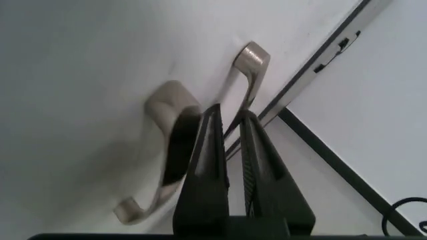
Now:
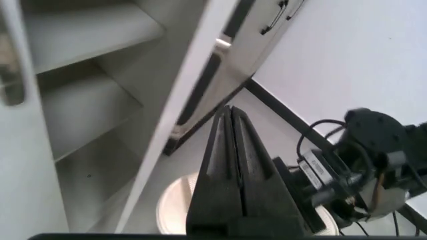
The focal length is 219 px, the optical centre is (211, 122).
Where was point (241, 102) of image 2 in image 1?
[273, 130]
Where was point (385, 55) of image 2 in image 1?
out of view
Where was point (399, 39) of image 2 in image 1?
out of view
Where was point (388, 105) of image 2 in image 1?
out of view
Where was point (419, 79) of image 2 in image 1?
out of view
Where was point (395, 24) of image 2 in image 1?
out of view
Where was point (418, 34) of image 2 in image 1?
out of view
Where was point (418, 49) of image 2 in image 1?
out of view
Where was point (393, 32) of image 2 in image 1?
out of view
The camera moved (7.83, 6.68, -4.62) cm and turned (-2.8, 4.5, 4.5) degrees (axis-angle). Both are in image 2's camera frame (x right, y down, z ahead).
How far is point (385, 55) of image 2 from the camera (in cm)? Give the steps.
In image 1: out of view, so can't triangulate
Depth ≈ 88.0 cm
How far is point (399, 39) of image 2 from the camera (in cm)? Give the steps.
In image 1: out of view, so can't triangulate
Depth ≈ 83.0 cm
